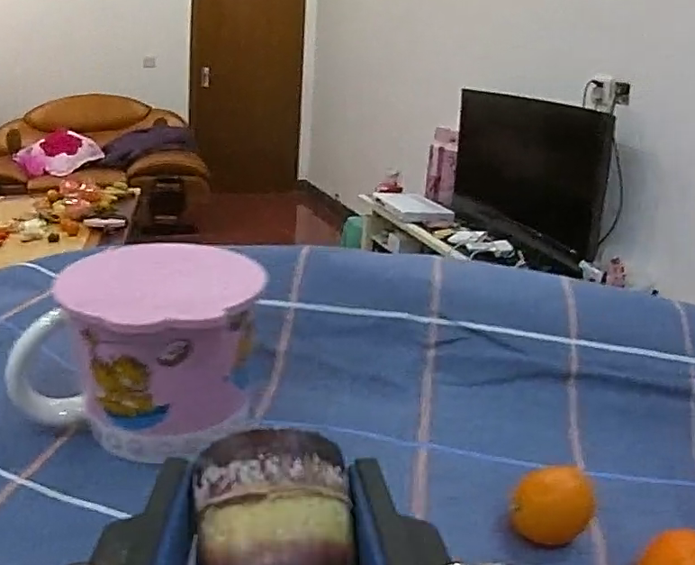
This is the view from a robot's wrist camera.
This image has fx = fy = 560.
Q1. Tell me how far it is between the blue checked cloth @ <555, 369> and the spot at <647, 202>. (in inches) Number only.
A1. 56.5

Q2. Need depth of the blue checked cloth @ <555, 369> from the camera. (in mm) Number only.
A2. 319

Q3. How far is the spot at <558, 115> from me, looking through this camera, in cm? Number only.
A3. 160.9

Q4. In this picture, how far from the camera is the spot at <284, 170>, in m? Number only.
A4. 4.499

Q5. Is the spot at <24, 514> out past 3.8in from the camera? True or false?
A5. True.

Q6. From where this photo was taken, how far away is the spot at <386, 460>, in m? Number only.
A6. 0.262

